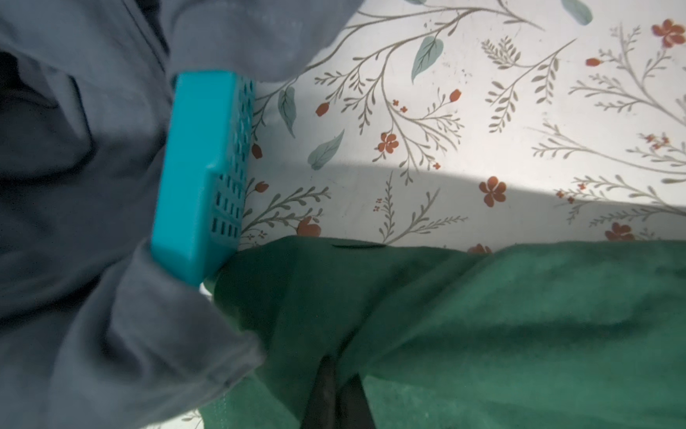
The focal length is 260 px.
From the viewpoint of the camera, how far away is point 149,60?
13.0 centimetres

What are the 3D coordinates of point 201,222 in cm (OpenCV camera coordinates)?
(-3.5, 0.2, 6.4)

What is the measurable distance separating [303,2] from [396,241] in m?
0.123

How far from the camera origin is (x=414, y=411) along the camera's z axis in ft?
0.443

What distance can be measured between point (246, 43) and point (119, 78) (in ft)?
0.340

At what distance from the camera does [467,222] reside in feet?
0.536

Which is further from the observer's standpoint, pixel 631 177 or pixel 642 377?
pixel 631 177

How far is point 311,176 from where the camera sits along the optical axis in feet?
0.567

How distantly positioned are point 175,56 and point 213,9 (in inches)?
0.60

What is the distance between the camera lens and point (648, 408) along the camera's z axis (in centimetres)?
12.6

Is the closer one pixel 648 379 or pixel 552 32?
pixel 648 379

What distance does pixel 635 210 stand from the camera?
159 mm

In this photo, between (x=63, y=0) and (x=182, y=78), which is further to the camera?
(x=63, y=0)

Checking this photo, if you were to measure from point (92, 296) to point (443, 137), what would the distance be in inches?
7.06

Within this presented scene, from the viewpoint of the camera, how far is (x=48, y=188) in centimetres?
13.7

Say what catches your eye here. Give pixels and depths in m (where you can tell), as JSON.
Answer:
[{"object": "green cloth", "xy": [530, 331]}, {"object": "teal basket", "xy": [195, 169], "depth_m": 0.065}]

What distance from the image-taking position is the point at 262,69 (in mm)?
73

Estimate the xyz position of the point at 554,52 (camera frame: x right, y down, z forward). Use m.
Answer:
(0.136, -0.097, 0.176)
